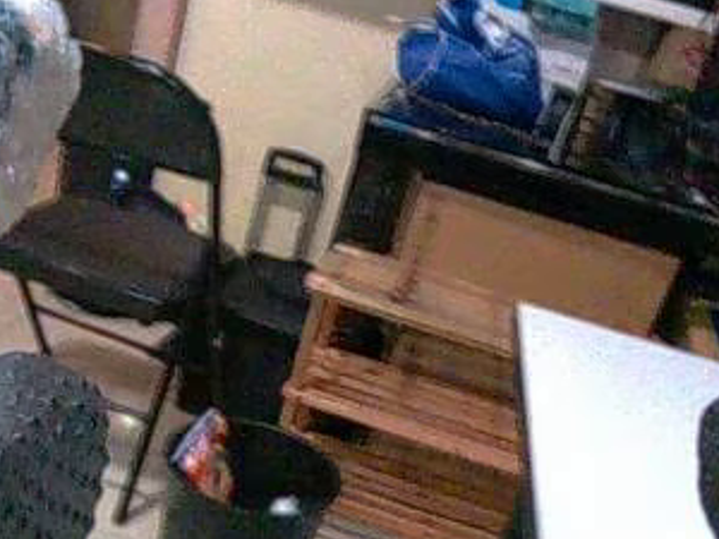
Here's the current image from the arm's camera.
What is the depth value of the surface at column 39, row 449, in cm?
Maybe 8.1 centimetres.
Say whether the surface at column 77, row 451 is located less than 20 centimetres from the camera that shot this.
yes
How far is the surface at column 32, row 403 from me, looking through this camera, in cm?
I'd estimate 8.4 centimetres.
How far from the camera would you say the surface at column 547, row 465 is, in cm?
Looks like 52.6 centimetres.
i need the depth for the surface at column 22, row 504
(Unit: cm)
7.7 centimetres from the camera.
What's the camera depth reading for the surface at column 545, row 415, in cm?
Somewhere near 59.2 centimetres.
